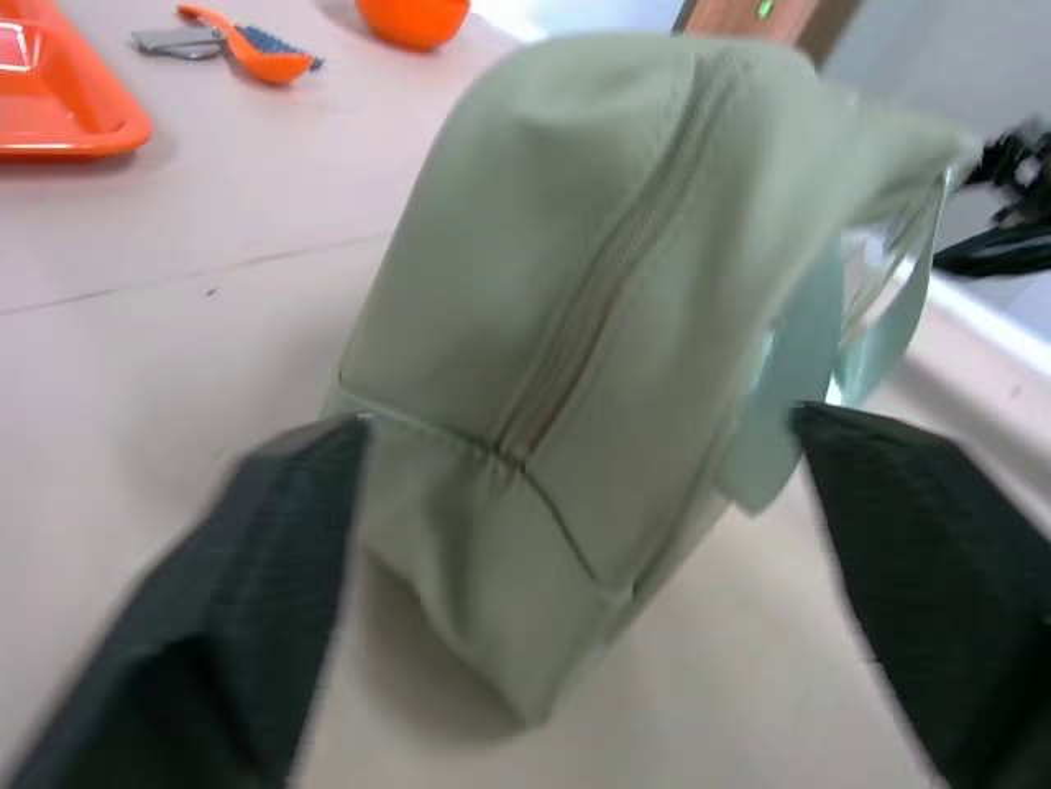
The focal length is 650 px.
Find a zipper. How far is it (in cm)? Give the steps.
Position in the image: (549, 387)
Endpoints: (510, 460), (722, 69)
Apparent size = √((722 − 510)² + (460 − 69)²) = 445 px
Real size ≈ 8.0 cm
Distance from the camera = focal length × real size ÷ apparent size = 650 × 8.0 ÷ 445 = 11.7 cm
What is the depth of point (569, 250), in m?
0.114
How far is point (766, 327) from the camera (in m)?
0.103
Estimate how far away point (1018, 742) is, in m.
0.062
